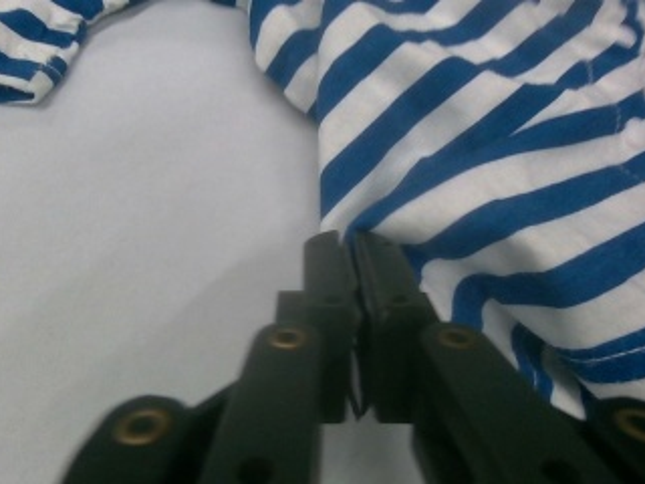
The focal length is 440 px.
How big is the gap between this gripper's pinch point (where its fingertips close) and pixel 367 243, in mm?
19

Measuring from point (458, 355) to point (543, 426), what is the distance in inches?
0.58

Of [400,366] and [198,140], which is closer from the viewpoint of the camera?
[400,366]

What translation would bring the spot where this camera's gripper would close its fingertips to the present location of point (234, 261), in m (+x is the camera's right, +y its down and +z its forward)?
(-0.029, -0.002, 0.004)

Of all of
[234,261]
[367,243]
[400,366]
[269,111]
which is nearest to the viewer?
[400,366]

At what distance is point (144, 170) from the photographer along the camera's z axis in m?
0.127

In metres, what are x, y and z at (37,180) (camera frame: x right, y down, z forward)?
(-0.082, -0.018, 0.122)

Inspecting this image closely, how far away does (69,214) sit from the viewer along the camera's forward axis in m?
0.119

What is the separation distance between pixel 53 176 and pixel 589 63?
0.542 feet

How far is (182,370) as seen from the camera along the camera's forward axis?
0.345 ft

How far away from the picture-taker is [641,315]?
88 mm

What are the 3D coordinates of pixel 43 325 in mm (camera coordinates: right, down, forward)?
(-70, 21, 106)

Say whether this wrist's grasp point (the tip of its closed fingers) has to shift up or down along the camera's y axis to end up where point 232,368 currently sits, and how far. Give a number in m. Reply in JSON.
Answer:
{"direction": "down", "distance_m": 0.024}

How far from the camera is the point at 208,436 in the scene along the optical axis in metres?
0.058

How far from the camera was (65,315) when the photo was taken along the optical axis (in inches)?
4.22

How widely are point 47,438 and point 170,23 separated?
13.5cm

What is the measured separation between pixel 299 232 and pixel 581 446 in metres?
0.084

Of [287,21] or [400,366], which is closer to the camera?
[400,366]

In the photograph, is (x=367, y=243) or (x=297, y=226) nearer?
(x=367, y=243)

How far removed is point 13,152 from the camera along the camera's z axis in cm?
12.5

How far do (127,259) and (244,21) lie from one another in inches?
3.83

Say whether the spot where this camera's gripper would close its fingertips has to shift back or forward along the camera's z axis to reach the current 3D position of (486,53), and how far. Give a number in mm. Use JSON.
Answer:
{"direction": "forward", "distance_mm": 24}

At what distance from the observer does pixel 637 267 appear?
0.297 feet

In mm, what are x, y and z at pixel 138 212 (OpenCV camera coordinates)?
(-52, -8, 121)

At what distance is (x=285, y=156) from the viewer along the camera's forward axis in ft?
0.440

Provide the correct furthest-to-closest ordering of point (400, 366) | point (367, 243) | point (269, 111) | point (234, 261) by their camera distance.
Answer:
1. point (269, 111)
2. point (234, 261)
3. point (367, 243)
4. point (400, 366)
